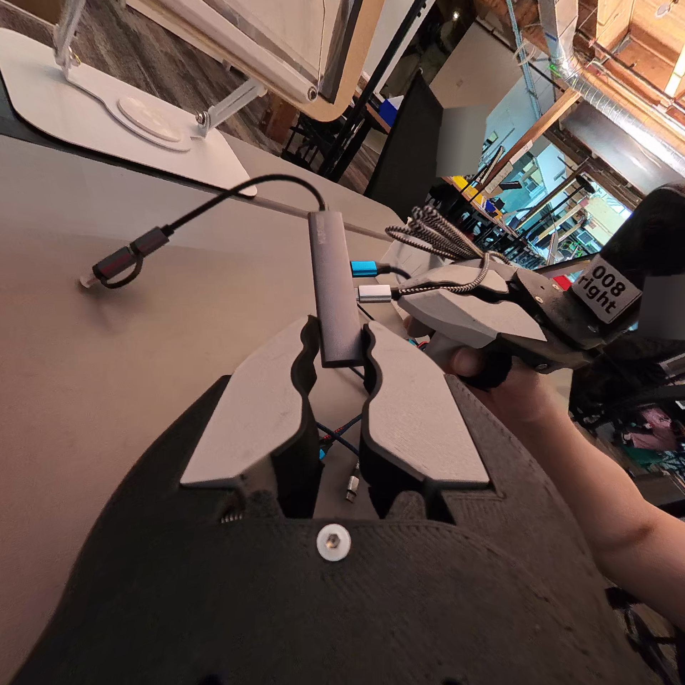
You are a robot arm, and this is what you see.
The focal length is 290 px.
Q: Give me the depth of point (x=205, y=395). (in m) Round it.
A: Seen from the camera, point (x=205, y=395) lies at a depth of 0.09m.
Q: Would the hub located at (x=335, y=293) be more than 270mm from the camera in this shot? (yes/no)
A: No.
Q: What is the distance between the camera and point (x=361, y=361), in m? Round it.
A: Point (x=361, y=361) appears at a camera distance of 0.14m.
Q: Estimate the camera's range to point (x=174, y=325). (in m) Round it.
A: In this image, the depth of point (x=174, y=325) is roughly 0.21m.
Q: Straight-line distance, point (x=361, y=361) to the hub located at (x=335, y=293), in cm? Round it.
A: As the crow flies, point (x=361, y=361) to the hub located at (x=335, y=293) is 4cm.
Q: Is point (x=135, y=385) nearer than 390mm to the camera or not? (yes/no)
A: Yes.
